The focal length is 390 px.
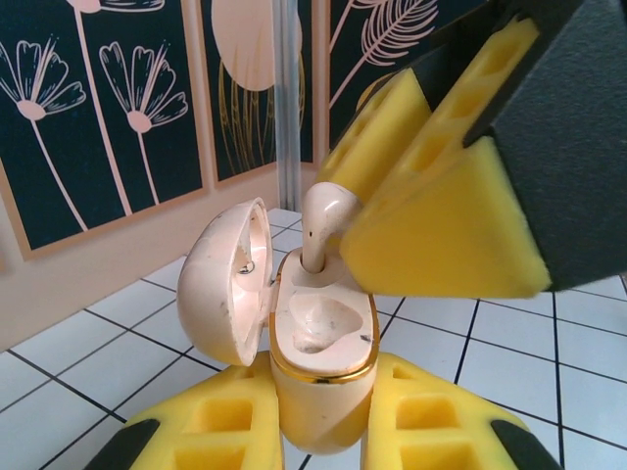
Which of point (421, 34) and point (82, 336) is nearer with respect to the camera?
point (82, 336)

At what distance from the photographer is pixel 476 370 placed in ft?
1.46

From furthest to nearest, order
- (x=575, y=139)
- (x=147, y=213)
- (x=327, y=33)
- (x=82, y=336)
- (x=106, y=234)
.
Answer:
(x=327, y=33)
(x=147, y=213)
(x=106, y=234)
(x=82, y=336)
(x=575, y=139)

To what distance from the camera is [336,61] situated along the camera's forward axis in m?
0.82

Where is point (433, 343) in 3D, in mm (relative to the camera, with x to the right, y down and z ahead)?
(154, 134, 489)

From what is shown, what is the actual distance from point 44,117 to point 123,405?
0.35 m

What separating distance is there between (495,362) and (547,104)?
18.19 inches

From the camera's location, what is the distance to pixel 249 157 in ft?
2.75

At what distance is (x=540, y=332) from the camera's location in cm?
50.7

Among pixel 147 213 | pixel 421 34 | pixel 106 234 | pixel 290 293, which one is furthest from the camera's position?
pixel 421 34

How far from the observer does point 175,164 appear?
0.66 m

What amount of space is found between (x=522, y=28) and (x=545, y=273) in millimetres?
50

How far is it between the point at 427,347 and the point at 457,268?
441 mm

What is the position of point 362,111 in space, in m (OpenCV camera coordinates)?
(0.018, -0.044, 0.134)

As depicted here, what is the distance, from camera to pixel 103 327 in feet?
1.70

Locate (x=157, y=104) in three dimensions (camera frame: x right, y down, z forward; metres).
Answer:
(-0.243, -0.209, 0.606)

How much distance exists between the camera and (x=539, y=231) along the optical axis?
68mm

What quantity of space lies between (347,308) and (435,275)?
0.065ft

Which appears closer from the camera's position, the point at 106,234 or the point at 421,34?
the point at 106,234

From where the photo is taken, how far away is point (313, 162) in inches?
36.66

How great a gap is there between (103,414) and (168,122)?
1.445 feet

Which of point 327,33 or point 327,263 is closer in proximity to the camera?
point 327,263

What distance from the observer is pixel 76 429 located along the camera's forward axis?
1.227 ft
